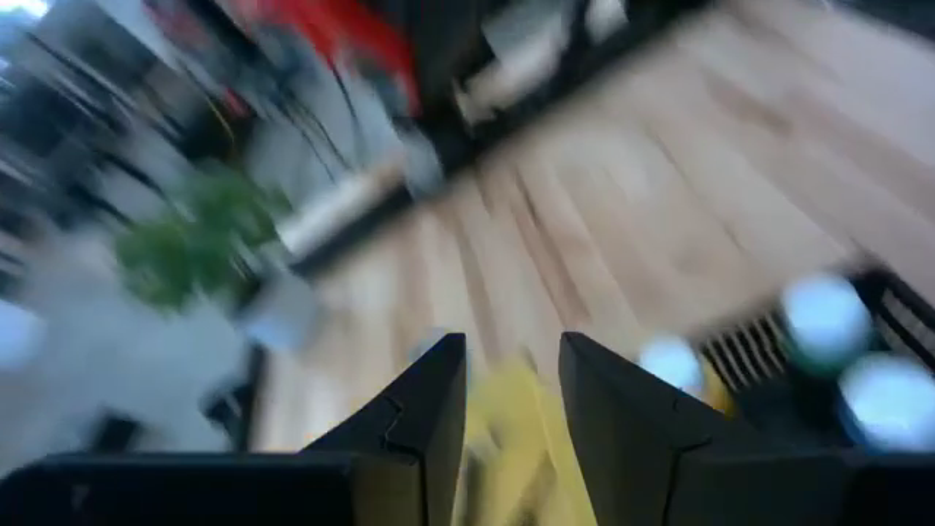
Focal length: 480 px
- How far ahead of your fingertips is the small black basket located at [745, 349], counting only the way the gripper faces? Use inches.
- 5.6 in
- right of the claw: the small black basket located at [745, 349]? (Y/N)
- Y
